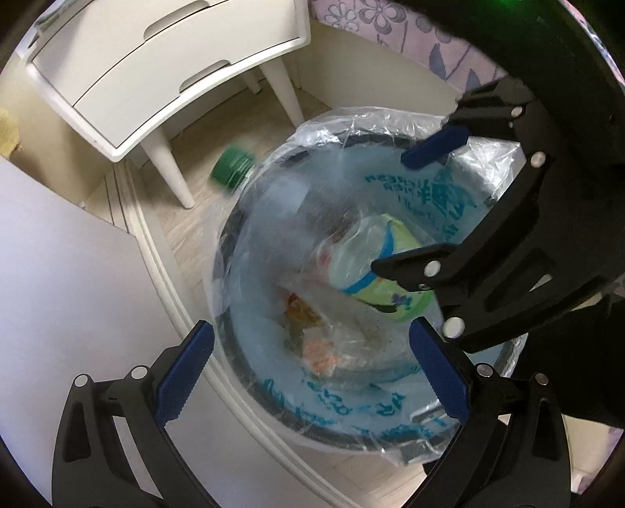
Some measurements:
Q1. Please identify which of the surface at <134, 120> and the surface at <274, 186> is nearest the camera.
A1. The surface at <274, 186>

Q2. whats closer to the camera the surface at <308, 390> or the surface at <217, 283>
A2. The surface at <217, 283>

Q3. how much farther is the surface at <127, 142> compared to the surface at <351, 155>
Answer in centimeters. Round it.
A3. ~7 cm

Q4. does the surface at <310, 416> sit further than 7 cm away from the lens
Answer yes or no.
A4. Yes

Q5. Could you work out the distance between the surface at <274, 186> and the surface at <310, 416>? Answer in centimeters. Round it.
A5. ~17 cm

